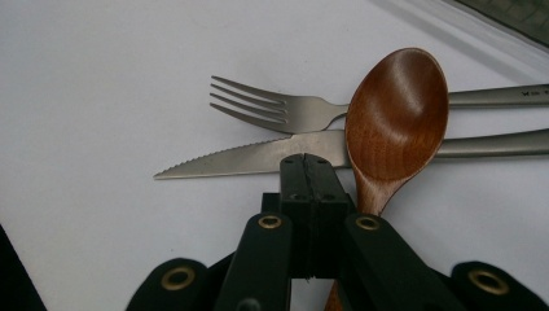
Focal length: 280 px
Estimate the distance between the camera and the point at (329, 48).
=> 16.6 cm
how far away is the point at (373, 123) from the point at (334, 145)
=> 3.0 cm
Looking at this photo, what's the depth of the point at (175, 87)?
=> 16.2 cm
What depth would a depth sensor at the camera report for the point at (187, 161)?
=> 14.1 cm
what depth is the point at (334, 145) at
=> 13.7 cm
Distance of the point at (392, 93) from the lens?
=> 10.7 cm
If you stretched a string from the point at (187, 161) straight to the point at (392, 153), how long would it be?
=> 9.5 cm
